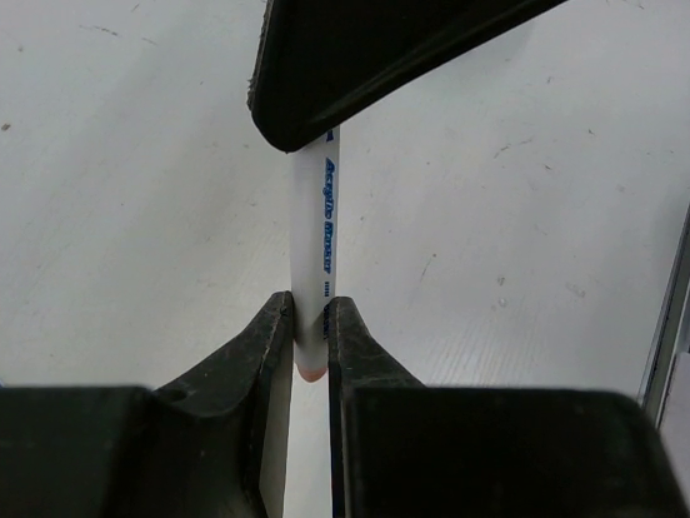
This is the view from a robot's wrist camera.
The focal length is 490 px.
Camera-to-point (636, 453) range? No need to be exact.

3 centimeters.

Length of the straight line joining point (91, 39) and point (225, 134)? No need to be exact.

15 centimeters.

Depth to point (149, 150), please. No need to be exact.

36 centimeters.

How much distance lies between point (429, 204) and point (664, 456), point to point? No need to be exact.

33 centimeters.

